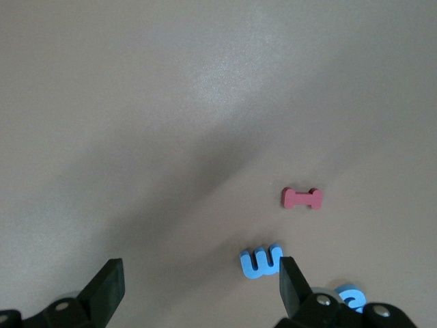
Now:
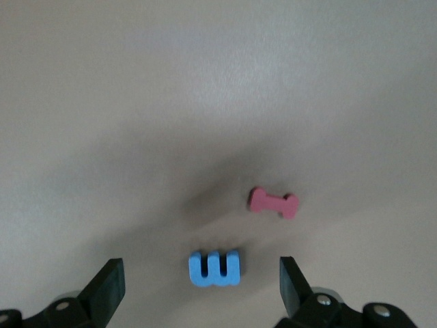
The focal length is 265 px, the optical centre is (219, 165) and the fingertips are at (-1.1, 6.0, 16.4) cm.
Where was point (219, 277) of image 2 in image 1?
[268, 267]
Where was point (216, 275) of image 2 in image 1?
[265, 267]
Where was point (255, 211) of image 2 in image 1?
[288, 208]
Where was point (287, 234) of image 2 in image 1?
[318, 223]
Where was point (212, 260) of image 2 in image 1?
[260, 254]
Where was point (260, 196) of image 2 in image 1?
[291, 195]
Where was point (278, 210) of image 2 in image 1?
[307, 204]
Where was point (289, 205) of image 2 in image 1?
[315, 198]
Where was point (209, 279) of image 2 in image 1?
[260, 270]
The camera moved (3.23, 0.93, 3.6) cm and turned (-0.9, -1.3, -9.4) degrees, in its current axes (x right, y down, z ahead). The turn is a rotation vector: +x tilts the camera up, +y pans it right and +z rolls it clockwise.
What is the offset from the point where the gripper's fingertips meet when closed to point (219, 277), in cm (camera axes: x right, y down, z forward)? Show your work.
Match in image 1: (268, 267)
Lens distortion: small
With the camera's turn undone = (268, 267) rotated by (0.9, 1.3, 9.4) degrees = (257, 270)
Shift in x = 257 − 219 = 38 px
Pixels from centre = 257 − 219 = 38 px
Depth = (focal length × move right − pixels from centre × move ahead) / shift = (265 × 3.23 − 38 × 3.6) / 38 = (855.95 − 136.8) / 38 = 719.15 / 38 = 18.9 cm
Right of the camera = (x − centre x) × depth / focal length = (219 − 219) × 18.9 / 265 = 0.0 cm
Down from the camera = (y − centre y) × depth / focal length = (277 − 165) × 18.9 / 265 = 8.0 cm
From the fingertips = (right, down, depth) − fingertips = (0.0, 8.0, 18.9) − (-1.1, 6.0, 16.4) = (1.1, 2.0, 2.5) cm
Would the fingertips close on that exact spot? no
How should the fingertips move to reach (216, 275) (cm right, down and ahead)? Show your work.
Match in image 1: (265, 267)
Lens distortion: small
With the camera's turn undone = (265, 267) rotated by (0.9, 1.3, 9.4) degrees = (254, 269)
Shift in x = 254 − 216 = 38 px
Pixels from centre = 254 − 219 = 35 px
Depth = (focal length × move right − pixels from centre × move ahead) / shift = (265 × 3.23 − 35 × 3.6) / 38 = (855.95 − 126) / 38 = 729.95 / 38 = 19.2 cm
Right of the camera ≈ -0.3 cm
Down from the camera ≈ 8.1 cm
From the fingertips = (right, down, depth) − fingertips = (-0.3, 8.1, 19.2) − (-1.1, 6.0, 16.4) = (0.8, 2.1, 2.8) cm
Would the fingertips close on that exact spot? no
